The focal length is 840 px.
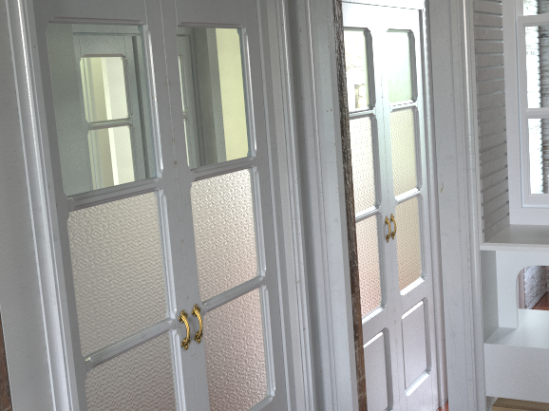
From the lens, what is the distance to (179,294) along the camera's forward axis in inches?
98.1

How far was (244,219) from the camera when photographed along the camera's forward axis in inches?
111

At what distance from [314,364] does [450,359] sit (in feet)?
1.70

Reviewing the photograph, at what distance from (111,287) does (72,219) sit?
0.76 feet

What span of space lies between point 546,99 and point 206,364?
4.90ft

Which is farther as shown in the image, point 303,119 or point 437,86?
point 303,119

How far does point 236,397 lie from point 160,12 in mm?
1252

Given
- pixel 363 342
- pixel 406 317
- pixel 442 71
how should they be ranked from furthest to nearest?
pixel 406 317, pixel 363 342, pixel 442 71

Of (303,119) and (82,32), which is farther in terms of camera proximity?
(303,119)

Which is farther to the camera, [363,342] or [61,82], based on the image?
[363,342]

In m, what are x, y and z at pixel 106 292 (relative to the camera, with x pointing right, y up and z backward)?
(-0.44, -0.23, -2.25)

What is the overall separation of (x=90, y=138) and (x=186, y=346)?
0.71 m

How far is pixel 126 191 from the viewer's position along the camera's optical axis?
2.28 metres

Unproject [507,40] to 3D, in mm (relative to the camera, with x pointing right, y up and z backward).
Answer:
(830, 589, -2938)

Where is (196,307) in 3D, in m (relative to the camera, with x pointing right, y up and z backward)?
(-0.23, -0.31, -2.56)

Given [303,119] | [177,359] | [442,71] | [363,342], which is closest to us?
[177,359]

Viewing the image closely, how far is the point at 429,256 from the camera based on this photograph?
4.30 metres

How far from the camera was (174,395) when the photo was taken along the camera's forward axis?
8.20 ft

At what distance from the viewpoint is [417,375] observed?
4198mm

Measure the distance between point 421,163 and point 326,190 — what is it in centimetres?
128

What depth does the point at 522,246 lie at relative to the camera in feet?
8.88

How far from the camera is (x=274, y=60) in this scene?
9.47ft

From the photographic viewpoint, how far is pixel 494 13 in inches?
113
